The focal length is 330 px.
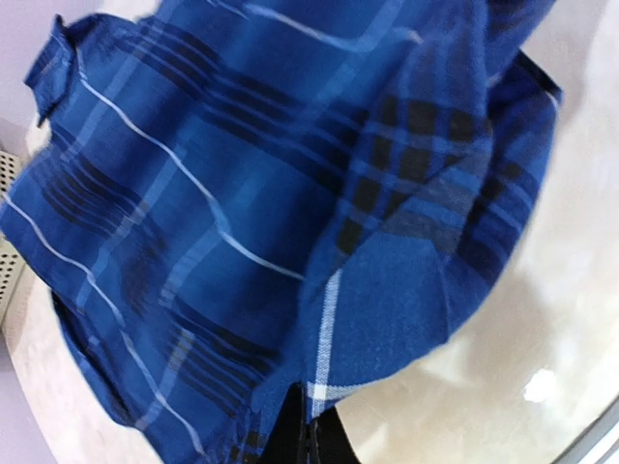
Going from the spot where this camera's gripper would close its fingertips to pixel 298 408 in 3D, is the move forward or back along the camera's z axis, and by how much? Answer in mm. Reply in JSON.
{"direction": "back", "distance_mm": 17}

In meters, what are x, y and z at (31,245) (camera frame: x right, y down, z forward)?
(-0.247, 0.016, 0.224)

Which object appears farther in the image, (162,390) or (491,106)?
(162,390)

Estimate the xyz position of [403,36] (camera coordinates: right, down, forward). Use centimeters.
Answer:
(5.4, -10.6, 15.7)

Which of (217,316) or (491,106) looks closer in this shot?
(491,106)

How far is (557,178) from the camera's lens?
137 mm

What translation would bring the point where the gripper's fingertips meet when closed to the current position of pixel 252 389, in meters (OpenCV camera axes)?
(-0.033, 0.044, 0.087)

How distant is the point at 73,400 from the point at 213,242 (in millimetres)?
280

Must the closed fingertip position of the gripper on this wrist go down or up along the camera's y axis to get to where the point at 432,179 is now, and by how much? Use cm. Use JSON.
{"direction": "up", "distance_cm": 7.4}

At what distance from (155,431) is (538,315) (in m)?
0.260

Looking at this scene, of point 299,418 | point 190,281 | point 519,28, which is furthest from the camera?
point 190,281

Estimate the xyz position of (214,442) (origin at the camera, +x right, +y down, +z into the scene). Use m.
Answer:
(-0.062, 0.143, 0.181)

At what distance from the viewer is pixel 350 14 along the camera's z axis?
0.167 meters

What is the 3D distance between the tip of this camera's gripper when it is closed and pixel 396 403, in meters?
0.089

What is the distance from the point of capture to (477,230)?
0.137 metres

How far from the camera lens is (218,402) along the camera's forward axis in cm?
18.5

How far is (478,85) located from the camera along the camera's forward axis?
135 millimetres

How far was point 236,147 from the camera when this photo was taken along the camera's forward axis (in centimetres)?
19.9

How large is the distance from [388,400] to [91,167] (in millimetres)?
263

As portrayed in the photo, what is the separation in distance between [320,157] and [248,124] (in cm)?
5.3

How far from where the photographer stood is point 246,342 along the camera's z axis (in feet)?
0.596

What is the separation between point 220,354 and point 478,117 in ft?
0.633

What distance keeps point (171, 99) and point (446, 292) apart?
0.706 ft

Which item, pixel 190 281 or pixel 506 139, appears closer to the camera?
pixel 506 139

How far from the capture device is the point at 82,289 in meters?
0.228

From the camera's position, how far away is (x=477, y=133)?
136mm

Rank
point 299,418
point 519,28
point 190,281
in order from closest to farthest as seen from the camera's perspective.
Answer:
point 299,418 < point 519,28 < point 190,281
